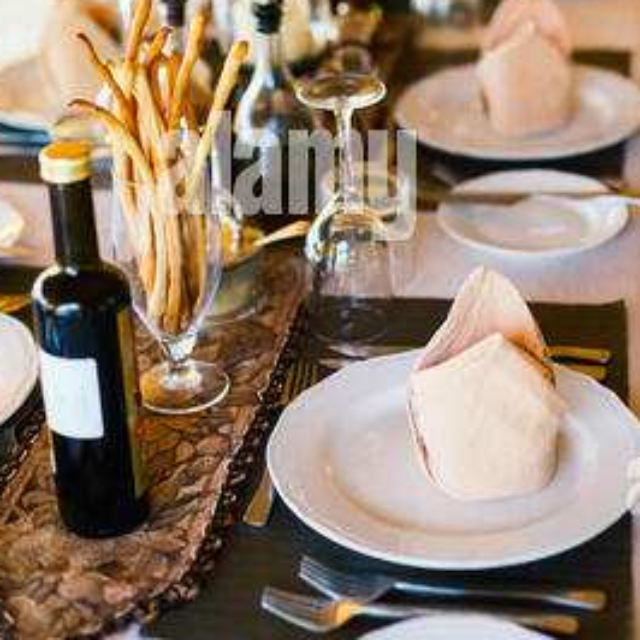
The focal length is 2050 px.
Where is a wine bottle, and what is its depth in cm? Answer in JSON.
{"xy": [90, 364], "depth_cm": 128.2}
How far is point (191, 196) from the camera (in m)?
1.42
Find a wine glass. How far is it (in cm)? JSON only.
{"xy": [345, 222], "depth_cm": 161.5}
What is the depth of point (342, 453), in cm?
141.4
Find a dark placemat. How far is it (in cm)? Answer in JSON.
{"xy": [294, 540], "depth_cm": 134.7}
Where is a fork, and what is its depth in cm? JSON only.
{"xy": [388, 612], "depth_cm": 126.3}
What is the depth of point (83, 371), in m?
1.28
